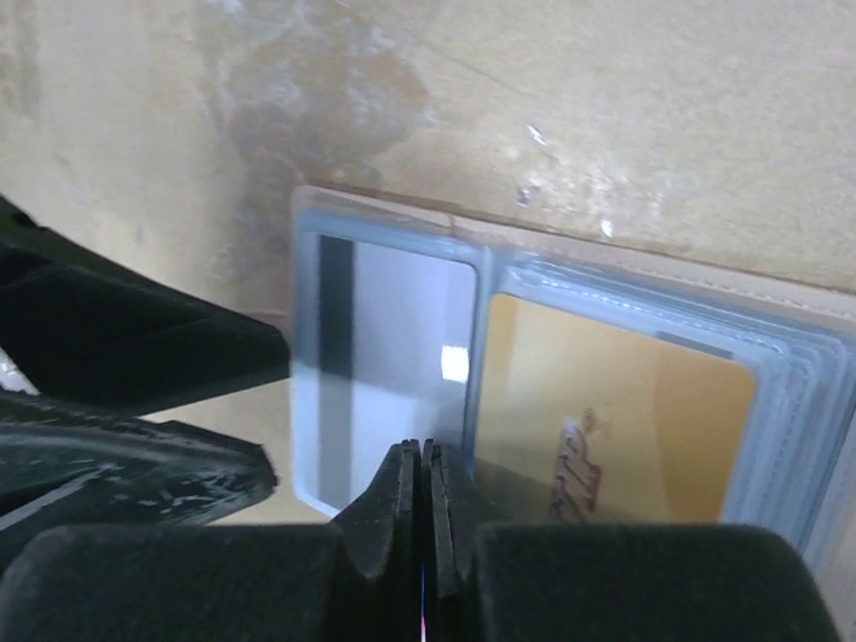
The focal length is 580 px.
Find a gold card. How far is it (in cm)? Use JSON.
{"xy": [611, 420], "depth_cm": 11.0}
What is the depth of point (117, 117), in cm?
23.2
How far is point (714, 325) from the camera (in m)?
0.096
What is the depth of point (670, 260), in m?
0.113
